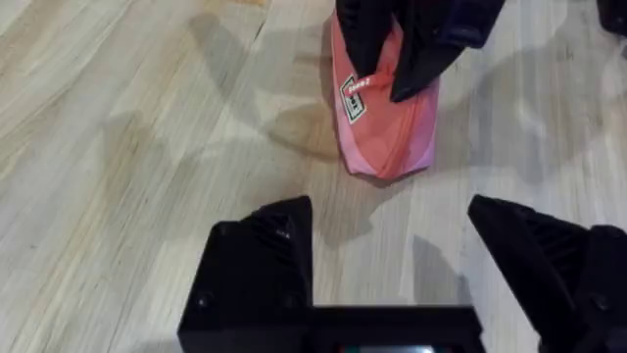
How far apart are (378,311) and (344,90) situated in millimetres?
230

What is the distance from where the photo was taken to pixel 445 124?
1.130 feet

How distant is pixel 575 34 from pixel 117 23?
510 millimetres

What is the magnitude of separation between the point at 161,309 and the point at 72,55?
258 millimetres

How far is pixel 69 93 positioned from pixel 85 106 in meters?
0.022

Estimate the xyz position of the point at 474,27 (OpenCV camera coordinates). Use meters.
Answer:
(0.083, -0.077, 0.180)

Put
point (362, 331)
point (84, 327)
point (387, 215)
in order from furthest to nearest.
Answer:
point (387, 215)
point (84, 327)
point (362, 331)

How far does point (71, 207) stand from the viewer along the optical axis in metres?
0.276

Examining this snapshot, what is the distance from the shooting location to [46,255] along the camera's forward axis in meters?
0.259

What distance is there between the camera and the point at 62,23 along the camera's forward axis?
35.5cm

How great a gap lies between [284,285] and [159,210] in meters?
0.202

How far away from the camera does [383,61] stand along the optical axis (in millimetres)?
258

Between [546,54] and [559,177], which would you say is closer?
[559,177]

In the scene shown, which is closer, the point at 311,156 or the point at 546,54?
the point at 311,156

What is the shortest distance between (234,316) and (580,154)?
377 millimetres

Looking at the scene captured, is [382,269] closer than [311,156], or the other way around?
[382,269]

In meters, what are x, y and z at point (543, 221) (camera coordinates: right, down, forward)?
(0.096, 0.017, 0.147)

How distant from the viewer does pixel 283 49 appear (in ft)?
1.201

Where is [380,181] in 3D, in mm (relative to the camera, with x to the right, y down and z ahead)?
(61, 1, 311)

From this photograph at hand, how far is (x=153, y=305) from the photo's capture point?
252 mm

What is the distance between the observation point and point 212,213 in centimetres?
28.4

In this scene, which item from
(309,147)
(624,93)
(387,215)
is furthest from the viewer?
(624,93)

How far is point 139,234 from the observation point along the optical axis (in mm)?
272
